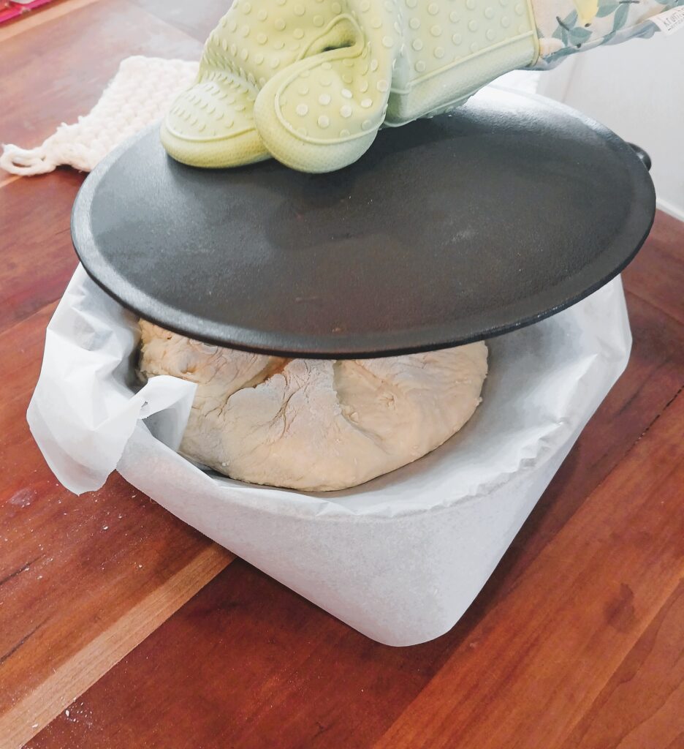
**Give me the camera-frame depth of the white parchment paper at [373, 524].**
0.494 m

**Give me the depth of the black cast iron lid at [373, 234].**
0.513 m

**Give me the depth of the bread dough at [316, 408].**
0.562 m

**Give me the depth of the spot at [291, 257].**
0.508 m

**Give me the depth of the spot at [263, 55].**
0.520 m

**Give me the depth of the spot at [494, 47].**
0.520 m

